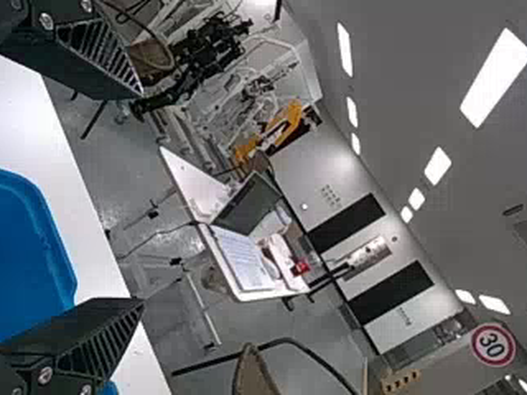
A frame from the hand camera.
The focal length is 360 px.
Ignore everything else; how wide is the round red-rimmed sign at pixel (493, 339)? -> approx. 47 centimetres
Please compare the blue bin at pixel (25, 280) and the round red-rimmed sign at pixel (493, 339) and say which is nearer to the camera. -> the blue bin
